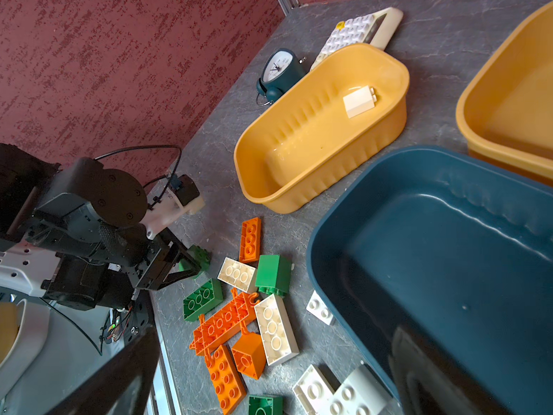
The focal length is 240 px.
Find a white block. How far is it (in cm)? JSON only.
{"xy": [281, 348], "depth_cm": 26.2}
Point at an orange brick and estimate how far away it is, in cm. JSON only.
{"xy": [229, 387], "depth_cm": 28.5}
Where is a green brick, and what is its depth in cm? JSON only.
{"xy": [205, 298], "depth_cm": 35.6}
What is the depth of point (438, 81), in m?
0.31
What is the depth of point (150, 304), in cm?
45.8
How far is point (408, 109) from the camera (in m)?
0.32
